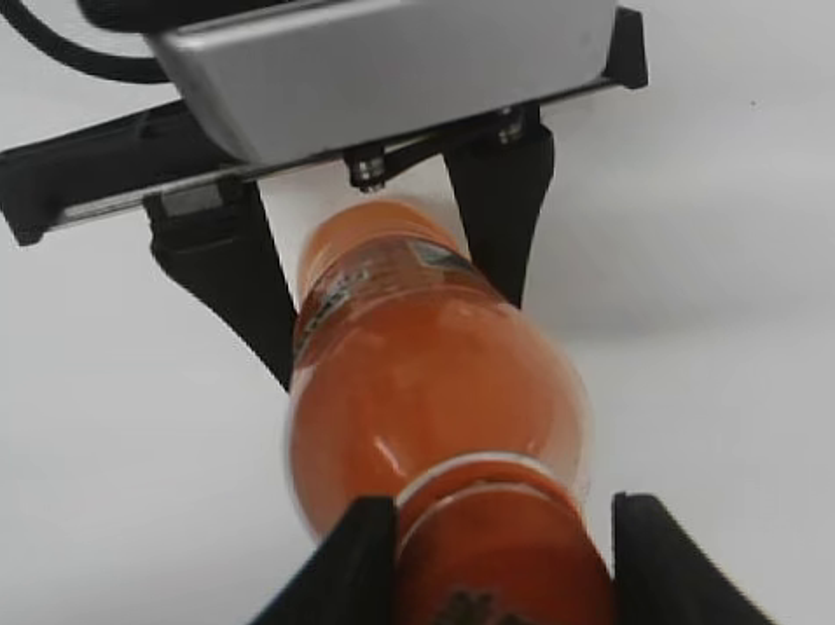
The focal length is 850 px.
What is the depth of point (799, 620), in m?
0.422
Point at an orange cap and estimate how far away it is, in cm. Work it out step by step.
Pixel: (505, 618)
Edges: (397, 608), (614, 608)
Size in the image = 614 - 397 = 217 px
True size ≈ 2.6 cm
Depth = focal length × true size / size in the image = 850 × 2.6 / 217 = 10.2 cm
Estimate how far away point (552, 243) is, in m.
0.347
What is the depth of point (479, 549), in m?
0.099
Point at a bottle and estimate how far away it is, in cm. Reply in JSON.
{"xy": [435, 402], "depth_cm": 13.2}
